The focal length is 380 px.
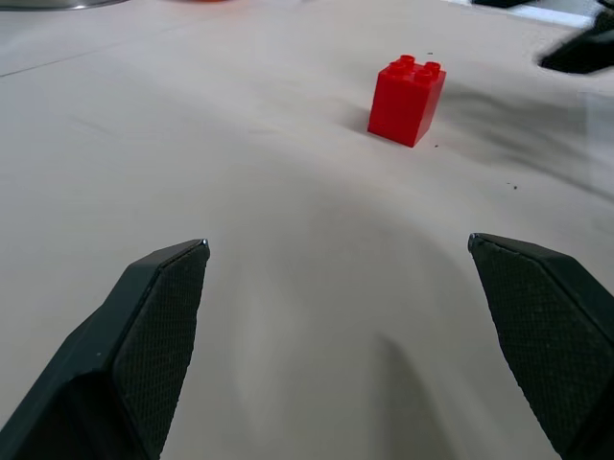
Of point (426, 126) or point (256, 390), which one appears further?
point (426, 126)

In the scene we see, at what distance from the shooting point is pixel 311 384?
4.57 inches

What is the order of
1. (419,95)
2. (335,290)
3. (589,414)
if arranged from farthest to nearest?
(419,95)
(335,290)
(589,414)

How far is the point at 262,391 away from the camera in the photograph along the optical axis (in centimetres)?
11.3

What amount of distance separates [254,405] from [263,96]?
8.38 inches

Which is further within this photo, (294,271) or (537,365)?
(294,271)

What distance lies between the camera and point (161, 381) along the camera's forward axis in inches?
2.74

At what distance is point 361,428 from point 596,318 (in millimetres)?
71

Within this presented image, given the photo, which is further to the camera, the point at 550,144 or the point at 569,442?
the point at 550,144

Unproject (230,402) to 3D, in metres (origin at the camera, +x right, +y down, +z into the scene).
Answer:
(-0.022, 0.050, 0.108)

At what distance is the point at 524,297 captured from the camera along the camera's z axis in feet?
0.254

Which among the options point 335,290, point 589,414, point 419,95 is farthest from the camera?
point 419,95

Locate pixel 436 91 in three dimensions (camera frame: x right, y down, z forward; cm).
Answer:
(7.4, -8.1, 21.8)

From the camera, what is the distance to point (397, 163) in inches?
8.58

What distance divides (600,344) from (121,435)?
78 mm

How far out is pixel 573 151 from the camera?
0.798 ft

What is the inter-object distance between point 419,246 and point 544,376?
0.321 ft

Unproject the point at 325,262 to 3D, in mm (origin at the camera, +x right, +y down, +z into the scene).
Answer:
(8, 13, 155)

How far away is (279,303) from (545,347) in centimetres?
8.7

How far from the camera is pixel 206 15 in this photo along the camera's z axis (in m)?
0.411

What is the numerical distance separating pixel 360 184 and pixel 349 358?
102 mm

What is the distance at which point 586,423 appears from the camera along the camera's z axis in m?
0.061

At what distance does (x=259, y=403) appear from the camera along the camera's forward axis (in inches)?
4.32
